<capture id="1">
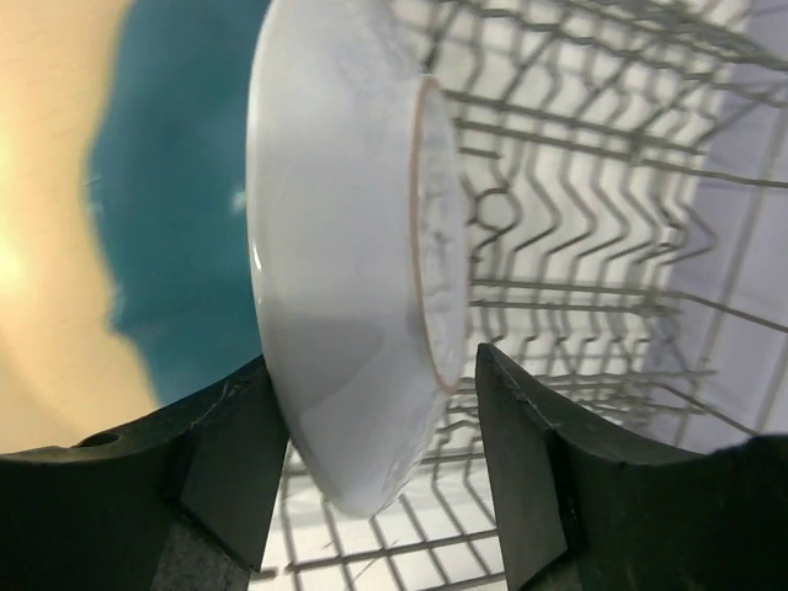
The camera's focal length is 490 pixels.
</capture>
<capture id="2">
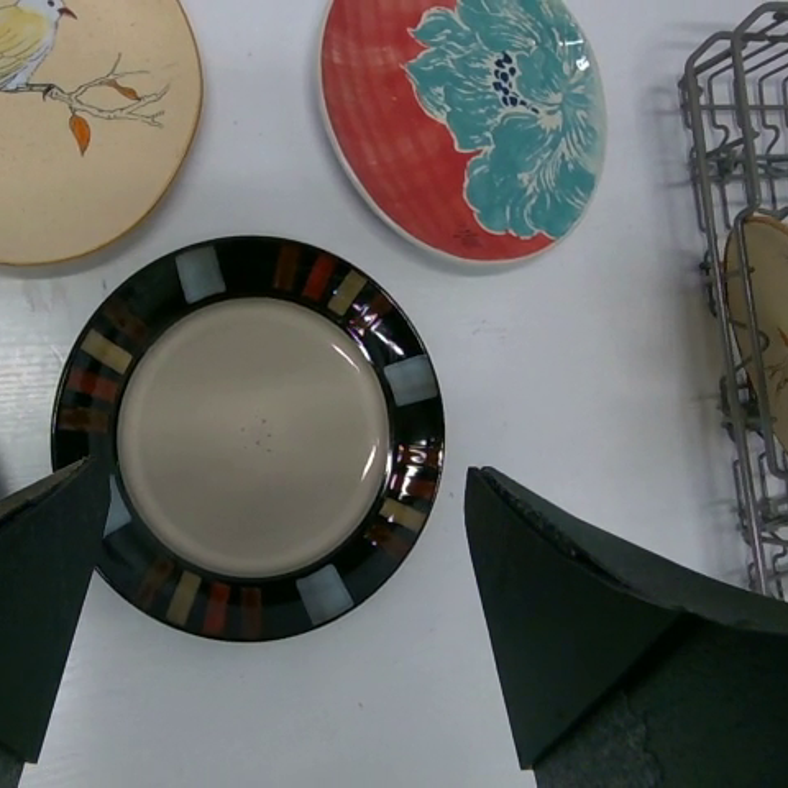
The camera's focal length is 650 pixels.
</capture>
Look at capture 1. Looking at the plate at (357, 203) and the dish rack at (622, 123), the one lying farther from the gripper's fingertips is the dish rack.
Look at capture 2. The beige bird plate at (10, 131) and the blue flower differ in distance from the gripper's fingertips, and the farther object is the blue flower.
